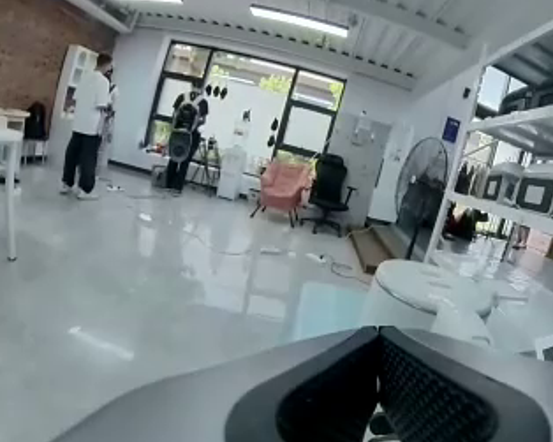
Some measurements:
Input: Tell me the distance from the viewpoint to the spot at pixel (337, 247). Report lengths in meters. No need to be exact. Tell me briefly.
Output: From where the picture was taken, the spot at pixel (337, 247) is about 3.29 meters away.
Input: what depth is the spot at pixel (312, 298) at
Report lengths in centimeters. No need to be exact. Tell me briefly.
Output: The spot at pixel (312, 298) appears at a camera distance of 76 centimeters.
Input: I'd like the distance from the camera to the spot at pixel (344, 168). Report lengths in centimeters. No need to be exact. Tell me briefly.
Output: The camera is separated from the spot at pixel (344, 168) by 390 centimeters.
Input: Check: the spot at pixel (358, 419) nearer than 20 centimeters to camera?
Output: Yes.
